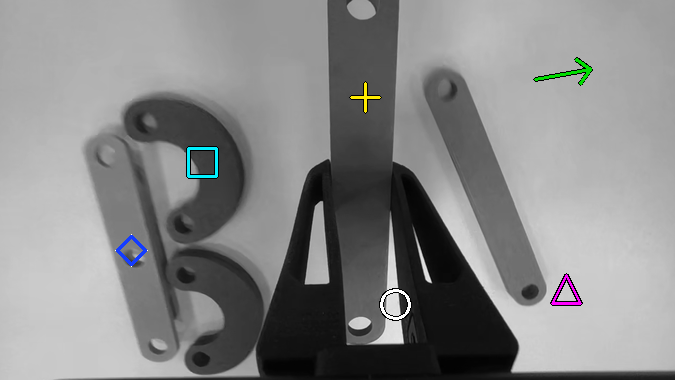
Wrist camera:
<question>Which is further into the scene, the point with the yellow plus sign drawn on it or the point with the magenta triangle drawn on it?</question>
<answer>point with the magenta triangle drawn on it</answer>
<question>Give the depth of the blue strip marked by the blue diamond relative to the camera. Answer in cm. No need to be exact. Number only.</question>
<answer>17</answer>
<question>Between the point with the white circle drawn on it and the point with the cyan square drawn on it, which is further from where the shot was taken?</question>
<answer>point with the white circle drawn on it</answer>
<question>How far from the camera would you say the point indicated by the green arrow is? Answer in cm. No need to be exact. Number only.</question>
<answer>16</answer>
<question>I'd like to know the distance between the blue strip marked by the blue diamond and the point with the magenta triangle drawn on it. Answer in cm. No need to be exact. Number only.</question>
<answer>23</answer>
